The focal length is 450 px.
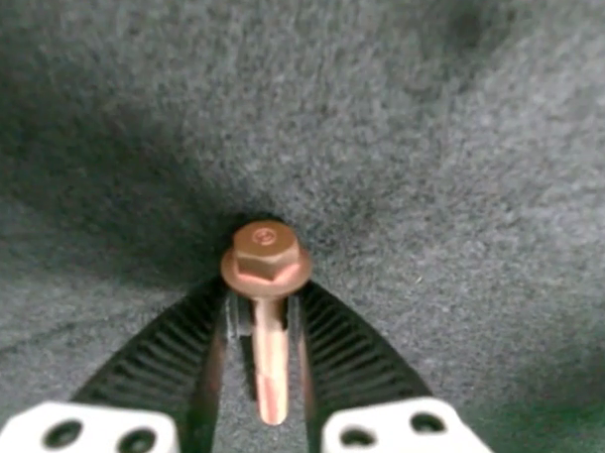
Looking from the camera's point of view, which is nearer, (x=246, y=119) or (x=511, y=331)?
(x=246, y=119)

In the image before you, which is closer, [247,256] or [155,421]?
[155,421]

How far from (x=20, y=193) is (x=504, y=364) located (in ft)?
0.575

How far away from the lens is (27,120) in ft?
0.343

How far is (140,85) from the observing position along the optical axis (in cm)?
10.2

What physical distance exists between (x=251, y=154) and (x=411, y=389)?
6.7cm

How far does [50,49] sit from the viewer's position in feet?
0.314

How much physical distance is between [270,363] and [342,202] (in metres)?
0.053

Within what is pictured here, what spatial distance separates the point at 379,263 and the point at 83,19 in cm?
10.2

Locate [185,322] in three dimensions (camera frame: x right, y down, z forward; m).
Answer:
(-0.026, 0.022, 0.102)

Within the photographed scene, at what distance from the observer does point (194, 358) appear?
9.3 cm

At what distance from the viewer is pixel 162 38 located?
0.318 feet

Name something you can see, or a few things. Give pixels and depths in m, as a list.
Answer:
- copper bolt [266,258]: 0.109 m
- dark felt worktop [456,136]: 0.119 m

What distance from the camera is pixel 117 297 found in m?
0.138

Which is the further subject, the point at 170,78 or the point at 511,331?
the point at 511,331

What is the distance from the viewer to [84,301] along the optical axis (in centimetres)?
13.7

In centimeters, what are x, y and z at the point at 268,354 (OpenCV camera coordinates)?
(-1.0, 3.8, 13.3)

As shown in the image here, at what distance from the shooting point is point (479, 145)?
121 millimetres
